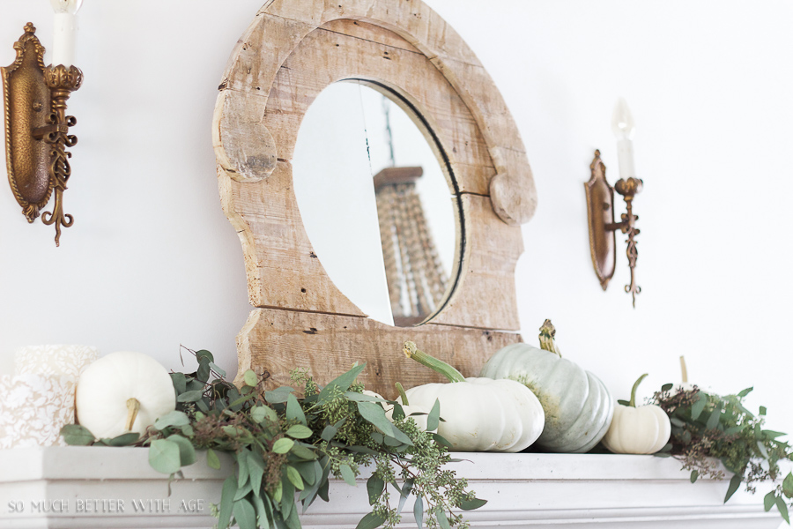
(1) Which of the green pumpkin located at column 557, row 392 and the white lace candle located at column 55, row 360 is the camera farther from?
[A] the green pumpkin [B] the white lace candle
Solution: A
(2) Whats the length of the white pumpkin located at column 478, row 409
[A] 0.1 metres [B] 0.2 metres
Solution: B
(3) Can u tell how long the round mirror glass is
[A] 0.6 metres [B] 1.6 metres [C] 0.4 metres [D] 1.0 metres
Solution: C
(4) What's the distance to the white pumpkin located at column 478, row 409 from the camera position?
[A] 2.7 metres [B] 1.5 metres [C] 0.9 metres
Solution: B
